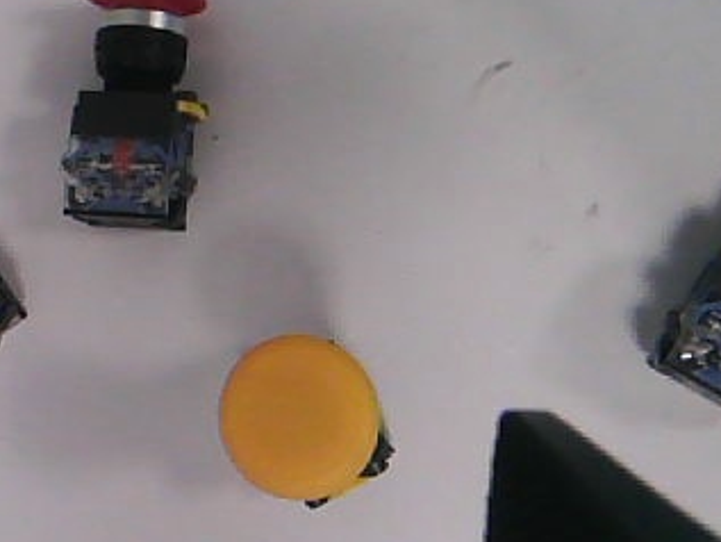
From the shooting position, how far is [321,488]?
0.264 metres

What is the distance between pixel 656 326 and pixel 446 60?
4.06 inches

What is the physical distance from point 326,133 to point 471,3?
0.062 meters

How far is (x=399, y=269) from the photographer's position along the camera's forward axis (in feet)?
1.151

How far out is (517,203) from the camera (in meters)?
0.351

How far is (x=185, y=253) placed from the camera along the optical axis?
0.357m

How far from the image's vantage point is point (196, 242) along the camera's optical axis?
14.05 inches

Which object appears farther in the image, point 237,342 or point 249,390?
point 237,342

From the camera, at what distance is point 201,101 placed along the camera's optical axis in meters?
0.363

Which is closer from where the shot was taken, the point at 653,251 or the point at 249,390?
the point at 249,390

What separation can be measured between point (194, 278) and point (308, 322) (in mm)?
39

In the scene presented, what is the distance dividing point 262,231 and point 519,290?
82mm

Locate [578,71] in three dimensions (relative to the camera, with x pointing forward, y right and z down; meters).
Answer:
(0.355, 0.068, -0.062)

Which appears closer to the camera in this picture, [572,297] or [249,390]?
[249,390]

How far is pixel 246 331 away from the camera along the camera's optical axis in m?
0.352

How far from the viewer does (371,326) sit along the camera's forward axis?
1.145 feet

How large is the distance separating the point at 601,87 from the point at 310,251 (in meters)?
0.103

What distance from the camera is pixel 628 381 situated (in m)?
0.340

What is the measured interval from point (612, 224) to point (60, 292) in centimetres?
17.5

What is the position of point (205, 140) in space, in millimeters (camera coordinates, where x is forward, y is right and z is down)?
(361, -51, -43)

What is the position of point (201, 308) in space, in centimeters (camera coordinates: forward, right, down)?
(35.4, -5.1, 1.2)
